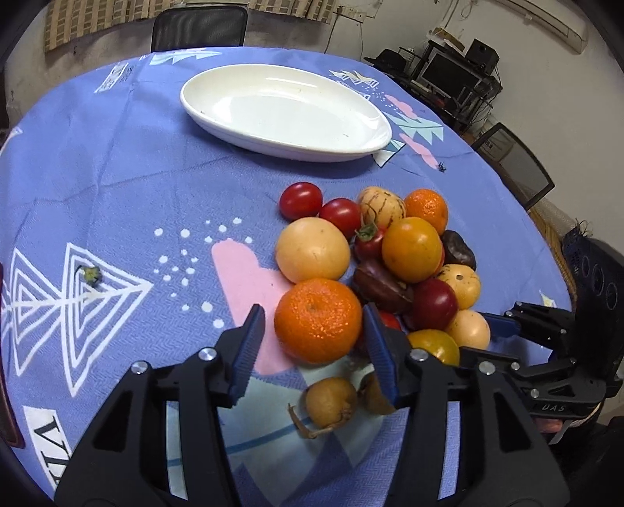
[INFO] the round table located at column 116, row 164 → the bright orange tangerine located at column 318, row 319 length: 21.4 cm.
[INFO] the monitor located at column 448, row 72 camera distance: 115.8 cm.
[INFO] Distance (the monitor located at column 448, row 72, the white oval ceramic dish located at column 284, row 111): 173.0 cm.
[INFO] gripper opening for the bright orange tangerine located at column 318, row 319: 4.4 cm.
